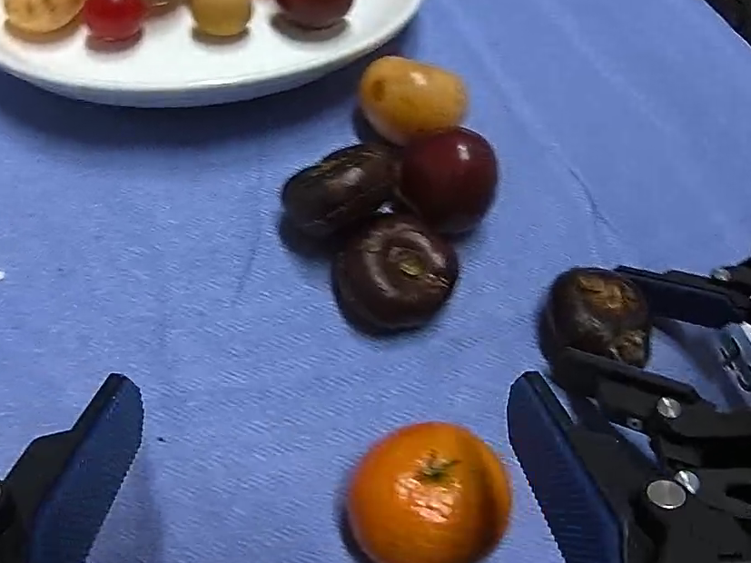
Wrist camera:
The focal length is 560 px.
In a depth map from this camera where larger values mean farther, would the orange at <429, 500> have a smaller value than the red plum at <449, 180>? yes
If the gripper always grabs whichever remaining object is closest to the camera, would it grab the orange at <429, 500> later than the red plum at <449, 180>? no
